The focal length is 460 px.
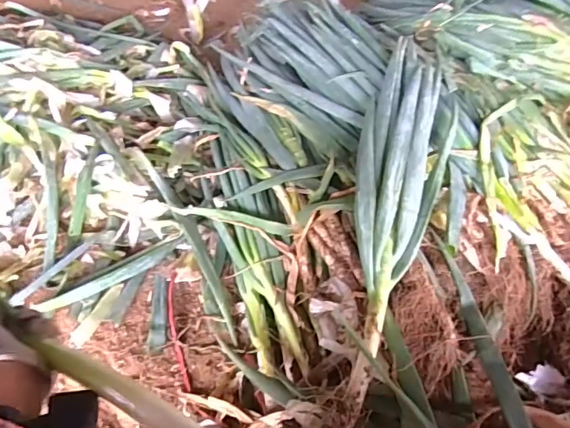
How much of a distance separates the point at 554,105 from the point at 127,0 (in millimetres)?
1796

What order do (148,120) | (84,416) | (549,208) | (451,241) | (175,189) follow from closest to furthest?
(84,416) → (451,241) → (549,208) → (175,189) → (148,120)

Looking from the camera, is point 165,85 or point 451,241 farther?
point 165,85

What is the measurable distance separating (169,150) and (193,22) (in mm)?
753

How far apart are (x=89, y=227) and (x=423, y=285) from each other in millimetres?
758

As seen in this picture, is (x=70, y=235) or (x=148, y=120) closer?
(x=70, y=235)

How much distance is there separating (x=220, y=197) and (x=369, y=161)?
38.7 cm

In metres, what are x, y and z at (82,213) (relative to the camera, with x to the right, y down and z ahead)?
(-0.475, -0.001, 1.071)

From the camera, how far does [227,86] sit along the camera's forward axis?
4.053 ft

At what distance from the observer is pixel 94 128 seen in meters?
1.235

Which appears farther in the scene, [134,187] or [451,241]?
[134,187]

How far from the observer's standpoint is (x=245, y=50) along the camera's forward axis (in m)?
1.295

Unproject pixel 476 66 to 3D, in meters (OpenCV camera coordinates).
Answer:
(0.439, -0.337, 1.048)

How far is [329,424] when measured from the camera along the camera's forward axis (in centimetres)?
65.7

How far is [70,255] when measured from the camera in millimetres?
1002

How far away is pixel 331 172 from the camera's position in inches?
35.58

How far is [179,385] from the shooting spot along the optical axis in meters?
0.825

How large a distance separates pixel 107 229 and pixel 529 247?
0.896m

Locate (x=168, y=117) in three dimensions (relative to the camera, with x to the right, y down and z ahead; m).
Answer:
(-0.346, -0.287, 1.366)

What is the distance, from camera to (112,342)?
0.877m

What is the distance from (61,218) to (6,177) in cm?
14.9

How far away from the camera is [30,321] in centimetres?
41.4

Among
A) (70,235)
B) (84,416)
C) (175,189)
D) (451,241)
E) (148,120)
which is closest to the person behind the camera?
(84,416)
